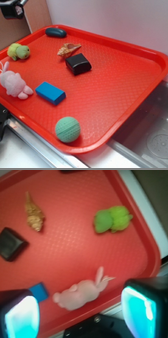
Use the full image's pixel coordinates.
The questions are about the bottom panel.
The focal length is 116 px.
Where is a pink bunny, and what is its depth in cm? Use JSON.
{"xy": [80, 292], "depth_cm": 18.0}
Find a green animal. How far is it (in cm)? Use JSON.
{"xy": [112, 218], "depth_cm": 18.9}
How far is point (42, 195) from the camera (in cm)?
21.4
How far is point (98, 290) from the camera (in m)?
0.183
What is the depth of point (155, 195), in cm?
21.0
